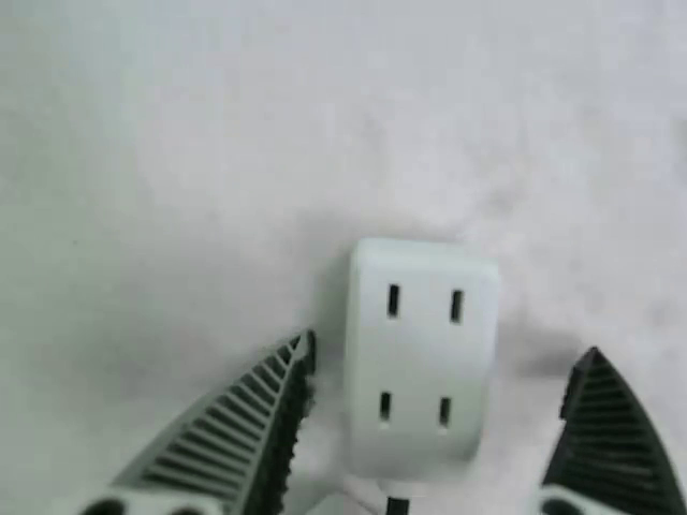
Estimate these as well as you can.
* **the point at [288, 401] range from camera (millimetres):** 105
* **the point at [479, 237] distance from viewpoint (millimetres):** 125
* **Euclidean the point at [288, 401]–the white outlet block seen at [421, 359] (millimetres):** 32
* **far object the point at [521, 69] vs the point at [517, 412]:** point at [517, 412]
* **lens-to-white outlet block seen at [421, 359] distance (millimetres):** 114
